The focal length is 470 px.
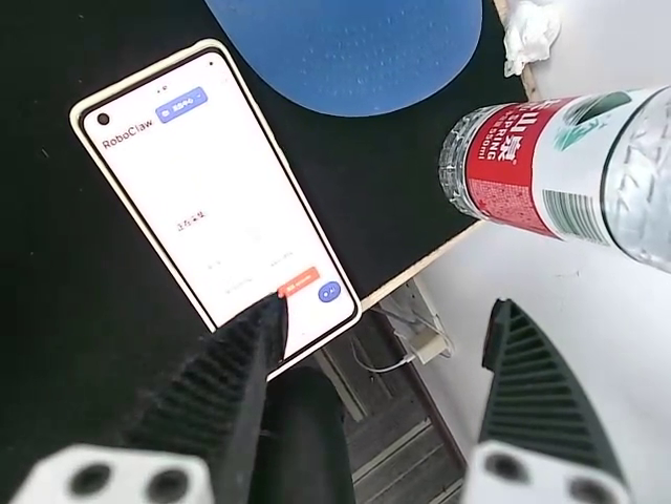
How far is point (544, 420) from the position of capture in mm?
86

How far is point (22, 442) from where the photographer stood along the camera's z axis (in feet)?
0.77

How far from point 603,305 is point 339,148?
0.883ft

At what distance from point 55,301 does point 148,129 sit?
9.2 cm

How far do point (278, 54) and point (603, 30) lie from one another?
0.558 ft

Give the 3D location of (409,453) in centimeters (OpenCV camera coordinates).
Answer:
(21.7, 56.3, 130.9)

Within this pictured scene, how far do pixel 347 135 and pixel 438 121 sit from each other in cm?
5.8

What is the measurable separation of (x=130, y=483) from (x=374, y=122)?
8.90 inches

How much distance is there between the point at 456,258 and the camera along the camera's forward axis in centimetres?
60.1

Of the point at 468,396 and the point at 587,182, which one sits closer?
the point at 587,182

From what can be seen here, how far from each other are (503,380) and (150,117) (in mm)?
189

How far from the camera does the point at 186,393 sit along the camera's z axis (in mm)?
95

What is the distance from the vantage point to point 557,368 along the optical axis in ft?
0.32

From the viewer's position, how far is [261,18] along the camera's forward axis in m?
0.21

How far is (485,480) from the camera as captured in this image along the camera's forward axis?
7.3 centimetres

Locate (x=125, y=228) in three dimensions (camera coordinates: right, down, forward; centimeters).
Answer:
(-9.8, -0.9, 22.8)

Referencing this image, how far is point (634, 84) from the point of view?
0.25 m

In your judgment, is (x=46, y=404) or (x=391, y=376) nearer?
(x=46, y=404)

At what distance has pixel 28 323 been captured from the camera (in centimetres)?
22.3

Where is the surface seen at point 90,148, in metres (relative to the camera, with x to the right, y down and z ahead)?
(-0.107, -0.044, 0.214)

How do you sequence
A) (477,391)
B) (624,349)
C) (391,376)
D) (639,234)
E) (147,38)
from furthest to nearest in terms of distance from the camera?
1. (391,376)
2. (477,391)
3. (624,349)
4. (147,38)
5. (639,234)

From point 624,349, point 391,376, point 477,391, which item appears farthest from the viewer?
point 391,376

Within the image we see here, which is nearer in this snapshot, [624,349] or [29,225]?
[29,225]
